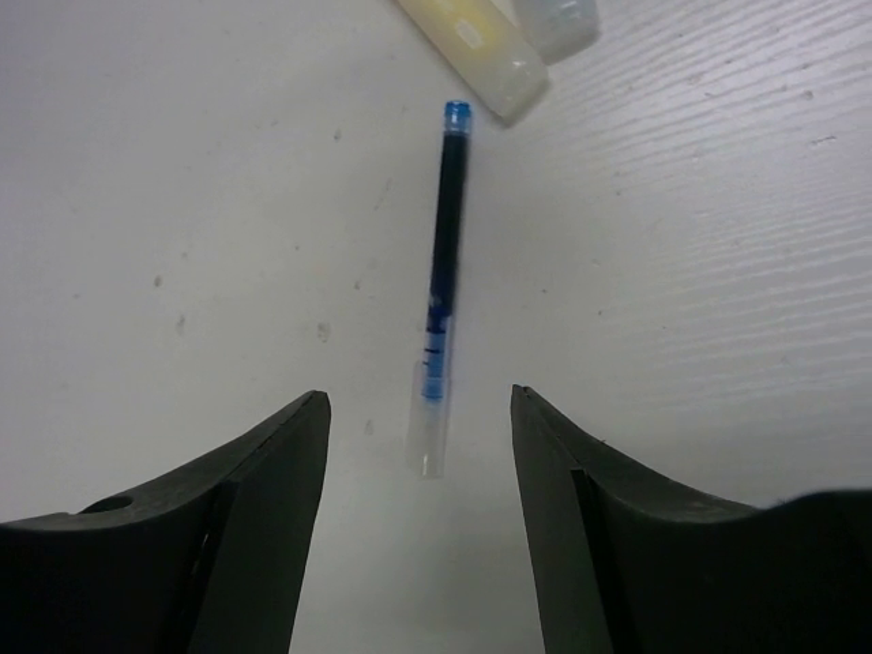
Should the jaws be shifted right to match up with the yellow highlighter?
Answer:
Yes.
Along the approach direction, how far must the gripper still advance to reach the pen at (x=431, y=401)? Report lengths in inches. Number only.
Answer:
1.4
